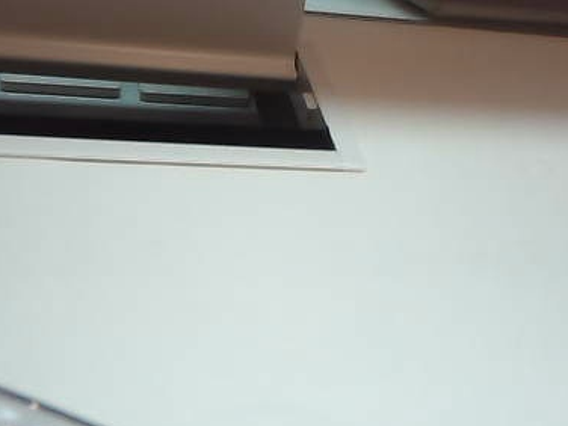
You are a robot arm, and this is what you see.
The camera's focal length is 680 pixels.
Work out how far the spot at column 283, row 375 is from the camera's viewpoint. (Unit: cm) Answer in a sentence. The range from the camera to the spot at column 283, row 375 is 23.4 cm.
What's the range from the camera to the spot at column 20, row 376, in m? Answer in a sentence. The range from the camera to the spot at column 20, row 376 is 0.211 m.
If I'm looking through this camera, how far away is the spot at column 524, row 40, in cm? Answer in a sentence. From the lens, the spot at column 524, row 40 is about 48.2 cm away.
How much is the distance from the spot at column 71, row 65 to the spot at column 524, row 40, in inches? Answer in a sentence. The distance separating the spot at column 71, row 65 and the spot at column 524, row 40 is roughly 12.0 in.
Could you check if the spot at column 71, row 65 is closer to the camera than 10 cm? no
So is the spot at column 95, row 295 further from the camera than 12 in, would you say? no
